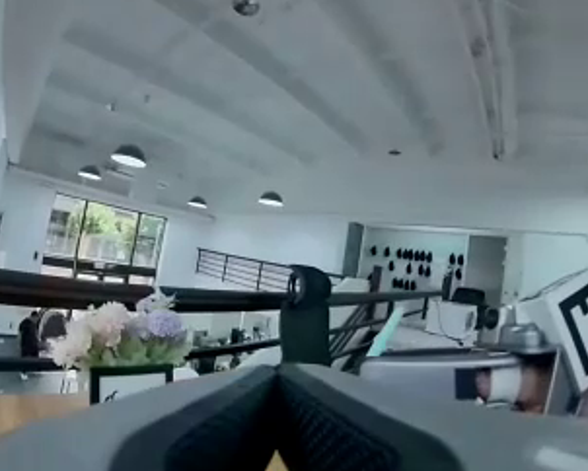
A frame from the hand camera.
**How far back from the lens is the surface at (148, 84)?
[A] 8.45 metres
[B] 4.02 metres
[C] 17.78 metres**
B

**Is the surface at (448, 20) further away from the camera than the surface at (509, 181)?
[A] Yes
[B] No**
B

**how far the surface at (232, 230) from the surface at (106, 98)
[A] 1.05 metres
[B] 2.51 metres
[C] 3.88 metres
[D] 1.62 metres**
C

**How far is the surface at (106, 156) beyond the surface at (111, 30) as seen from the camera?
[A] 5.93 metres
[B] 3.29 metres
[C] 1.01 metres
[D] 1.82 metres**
B

